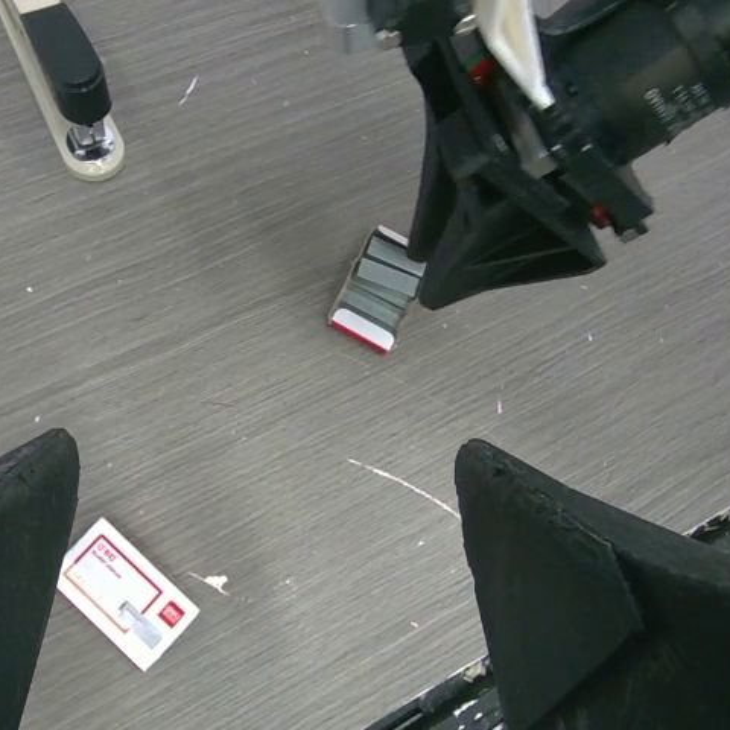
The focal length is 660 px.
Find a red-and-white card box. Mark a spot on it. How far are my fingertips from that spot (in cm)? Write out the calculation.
Where the fingertips would meet: at (262, 447), depth ≈ 14.9 cm
Red-and-white card box: at (114, 586), depth ≈ 32.1 cm
Forward = object depth - fingertip depth = 32.1 - 14.9 = 17.2 cm
Right of the fingertips ≈ -7.5 cm
Down from the fingertips ≈ 8.9 cm
Distance = √(forward² + right² + down²) = √(17.2² + (-7.5)² + 8.9²) = 20.8 cm
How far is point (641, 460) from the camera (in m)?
0.391
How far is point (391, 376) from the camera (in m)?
0.380
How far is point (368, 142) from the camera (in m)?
0.415
